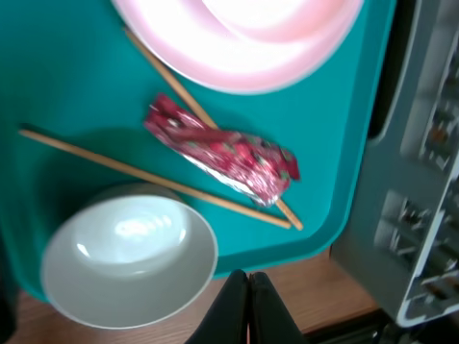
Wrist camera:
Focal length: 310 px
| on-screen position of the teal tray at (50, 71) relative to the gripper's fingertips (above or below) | above |
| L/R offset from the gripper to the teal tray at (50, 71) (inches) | left 5.0 |
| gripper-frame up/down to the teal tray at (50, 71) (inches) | up 1.7 |
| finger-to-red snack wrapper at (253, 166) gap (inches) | 6.4 |
